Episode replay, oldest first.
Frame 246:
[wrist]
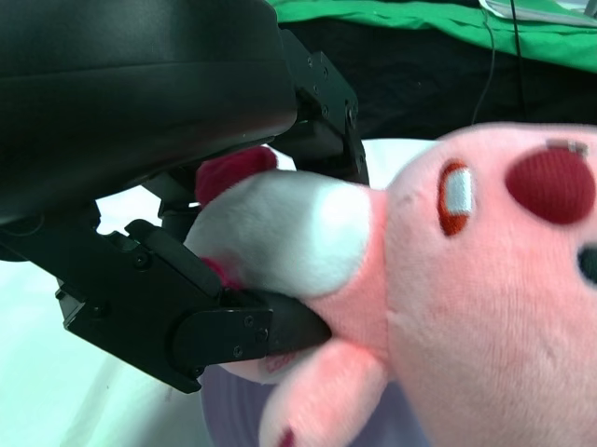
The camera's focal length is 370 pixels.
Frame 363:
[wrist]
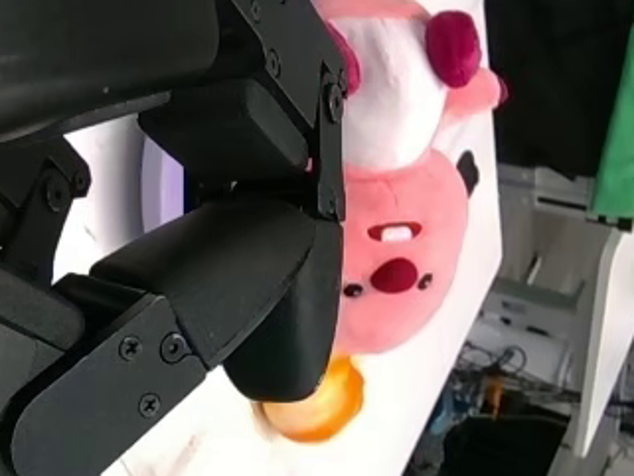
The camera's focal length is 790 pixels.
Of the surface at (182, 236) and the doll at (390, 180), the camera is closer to the surface at (182, 236).
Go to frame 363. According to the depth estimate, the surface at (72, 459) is 3.7 inches from the camera.
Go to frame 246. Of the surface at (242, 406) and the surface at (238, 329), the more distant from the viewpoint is the surface at (242, 406).
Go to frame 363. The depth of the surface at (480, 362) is 108.5 inches.
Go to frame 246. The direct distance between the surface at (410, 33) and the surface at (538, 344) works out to 27.8 inches.
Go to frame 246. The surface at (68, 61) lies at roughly 2.1 inches from the camera.
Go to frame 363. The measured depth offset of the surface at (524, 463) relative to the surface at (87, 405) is 105.4 inches.
